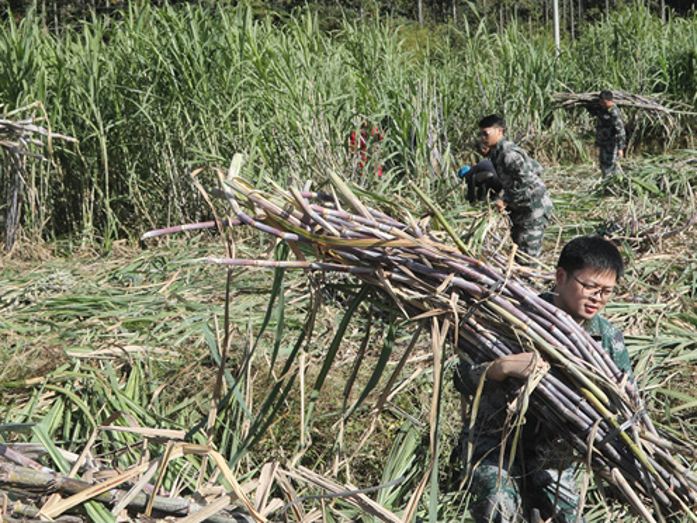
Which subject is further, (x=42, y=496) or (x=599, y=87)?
(x=599, y=87)

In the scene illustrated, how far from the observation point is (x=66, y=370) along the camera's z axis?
4027 mm

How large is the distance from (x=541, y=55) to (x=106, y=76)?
5.67m

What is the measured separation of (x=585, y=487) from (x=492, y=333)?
413mm

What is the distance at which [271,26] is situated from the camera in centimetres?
759

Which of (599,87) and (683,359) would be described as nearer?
(683,359)

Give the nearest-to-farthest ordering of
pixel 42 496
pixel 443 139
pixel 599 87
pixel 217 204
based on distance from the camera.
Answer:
pixel 42 496 < pixel 217 204 < pixel 443 139 < pixel 599 87

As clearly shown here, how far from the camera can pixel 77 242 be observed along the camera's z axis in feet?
21.9

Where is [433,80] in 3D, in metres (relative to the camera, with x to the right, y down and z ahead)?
(0.85, -1.80, 8.43)

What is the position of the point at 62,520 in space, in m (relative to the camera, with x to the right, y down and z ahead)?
(-0.60, 0.54, 1.81)

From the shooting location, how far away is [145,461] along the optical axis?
1992 millimetres

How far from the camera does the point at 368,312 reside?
2202mm

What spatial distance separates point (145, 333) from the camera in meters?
4.37

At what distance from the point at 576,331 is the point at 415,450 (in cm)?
164

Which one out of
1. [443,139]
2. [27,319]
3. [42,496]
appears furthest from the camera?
[443,139]

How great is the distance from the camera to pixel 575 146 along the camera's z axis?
10.2 m

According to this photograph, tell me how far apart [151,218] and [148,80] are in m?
1.07

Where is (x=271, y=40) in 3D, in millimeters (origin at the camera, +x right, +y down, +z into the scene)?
(-650, -1884, 7211)

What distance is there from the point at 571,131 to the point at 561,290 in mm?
8368

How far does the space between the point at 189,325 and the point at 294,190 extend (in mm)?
2517

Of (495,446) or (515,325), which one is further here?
(495,446)

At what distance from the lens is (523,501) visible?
248cm

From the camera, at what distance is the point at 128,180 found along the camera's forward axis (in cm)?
661
